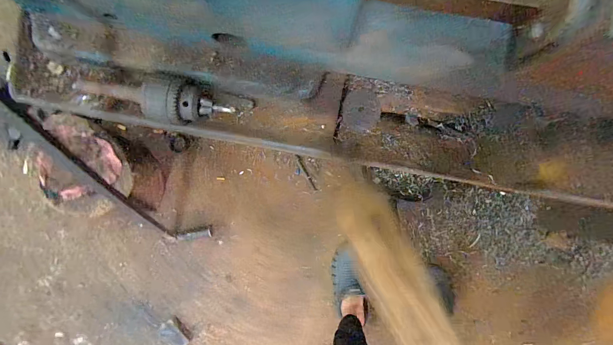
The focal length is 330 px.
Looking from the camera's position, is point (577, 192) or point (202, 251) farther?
point (202, 251)

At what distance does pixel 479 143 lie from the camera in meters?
0.79

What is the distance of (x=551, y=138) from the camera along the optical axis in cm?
70.1

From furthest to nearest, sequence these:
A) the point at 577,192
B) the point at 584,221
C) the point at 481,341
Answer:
the point at 481,341 → the point at 584,221 → the point at 577,192

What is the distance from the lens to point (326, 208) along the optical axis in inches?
43.09

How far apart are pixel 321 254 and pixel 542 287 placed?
0.74 meters

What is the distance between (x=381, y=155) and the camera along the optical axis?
824 millimetres

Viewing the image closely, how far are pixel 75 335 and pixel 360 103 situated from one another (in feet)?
3.84

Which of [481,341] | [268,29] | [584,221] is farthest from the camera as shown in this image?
[481,341]

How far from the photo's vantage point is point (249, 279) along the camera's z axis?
1.13 metres

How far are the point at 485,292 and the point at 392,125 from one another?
0.72m

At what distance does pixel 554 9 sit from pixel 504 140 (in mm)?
620

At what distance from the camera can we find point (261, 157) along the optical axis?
107.5 centimetres

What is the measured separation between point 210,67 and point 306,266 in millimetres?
783

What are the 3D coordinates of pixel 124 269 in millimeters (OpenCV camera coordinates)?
(-604, 321, 1080)

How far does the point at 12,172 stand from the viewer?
119.8 cm

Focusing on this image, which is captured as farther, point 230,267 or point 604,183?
point 230,267

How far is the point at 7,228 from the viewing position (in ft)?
3.60

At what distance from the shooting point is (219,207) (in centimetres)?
108.2

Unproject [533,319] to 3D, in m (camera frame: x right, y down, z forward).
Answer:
(0.785, 0.507, 1.130)

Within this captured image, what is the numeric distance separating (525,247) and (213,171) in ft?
3.41

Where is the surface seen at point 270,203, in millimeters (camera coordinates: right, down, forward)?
(-123, 106, 1111)

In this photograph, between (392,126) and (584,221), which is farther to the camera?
(584,221)
